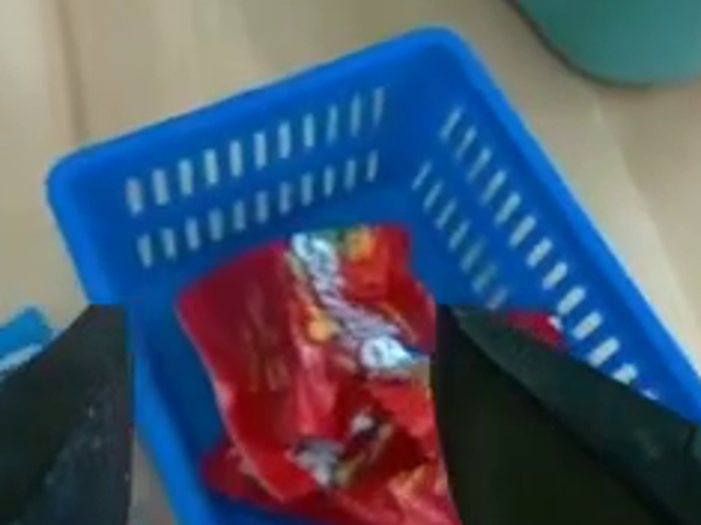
From where this photo was taken, how far away is the blue basket at pixel column 520, row 228 in millimeters? 251 millimetres
depth check: the spot at column 481, row 401 beyond the spot at column 690, row 395? no
How far is the red candy at pixel column 326, row 377 from where the picture was taken in millimeters? 238 millimetres
Which object, the spot at column 296, row 431 or the spot at column 633, row 4, has more distance to the camera? the spot at column 633, row 4
How much is the distance from the blue basket at pixel column 520, row 228 to the red candy at pixel column 326, row 377 in millimeters? 61 millimetres
I'd like the distance from the camera to the spot at column 132, row 266. In millimeters, please. 262 millimetres
Tell me how far into the scene the spot at column 186, row 246 sits, measured from the camera. In millimeters, please. 267 millimetres
I want to know how far the spot at column 299, row 368 is from the camera. In millimeters, please. 236 millimetres
